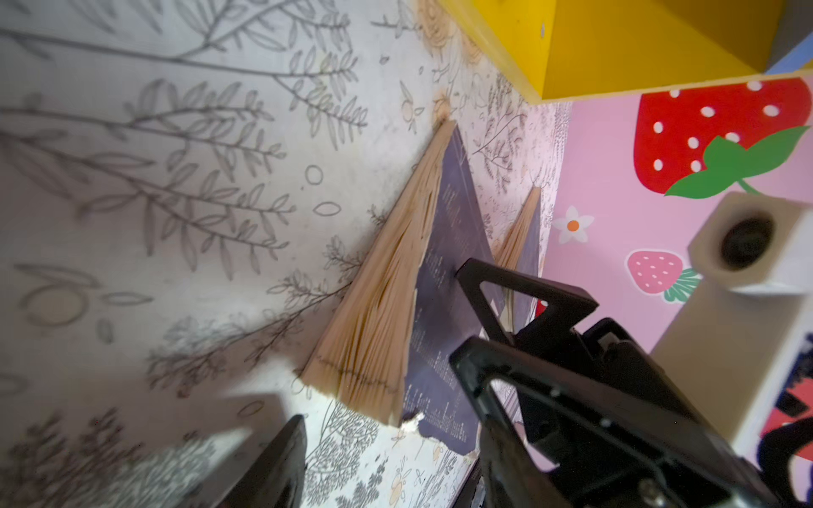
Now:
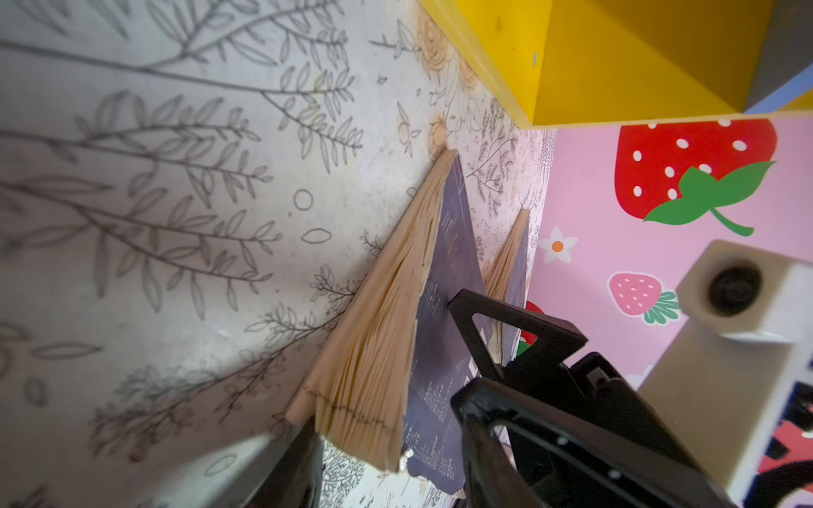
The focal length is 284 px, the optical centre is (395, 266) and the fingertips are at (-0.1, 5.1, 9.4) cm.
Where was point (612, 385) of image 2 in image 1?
[621, 346]
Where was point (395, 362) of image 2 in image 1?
[396, 328]
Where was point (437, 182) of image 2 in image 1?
[436, 155]
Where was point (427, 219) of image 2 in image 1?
[426, 193]
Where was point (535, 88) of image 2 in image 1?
[544, 61]
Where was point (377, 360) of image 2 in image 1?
[380, 327]
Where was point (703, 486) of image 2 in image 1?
[700, 435]
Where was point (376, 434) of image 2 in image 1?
[379, 394]
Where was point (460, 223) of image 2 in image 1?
[463, 196]
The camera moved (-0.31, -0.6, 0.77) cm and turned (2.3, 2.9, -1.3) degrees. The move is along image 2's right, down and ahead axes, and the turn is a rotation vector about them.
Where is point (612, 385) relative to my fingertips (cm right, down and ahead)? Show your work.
Match in image 1: (621, 346)
Lens distortion: small, but non-square pixels can throw off triangulation
Depth by eye ≈ 13.8 cm
Right of the camera ≈ 10.6 cm
Down from the camera ≈ 5.4 cm
Offset = (right, down, depth) - fingertips = (10.6, 5.4, 13.8) - (-0.1, 5.1, 9.4) = (10.7, 0.3, 4.4) cm
Is that point where the fingertips would close? no
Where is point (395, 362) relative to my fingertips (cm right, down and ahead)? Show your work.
Match in image 1: (396, 328)
Lens distortion: small, but non-square pixels can throw off triangulation
Depth by eye ≈ 9.2 cm
Right of the camera ≈ 0.0 cm
Down from the camera ≈ 2.9 cm
Offset = (right, down, depth) - fingertips = (0.0, 2.9, 9.2) - (-0.1, 5.1, 9.4) = (0.1, -2.2, -0.2) cm
Is that point where the fingertips would close? no
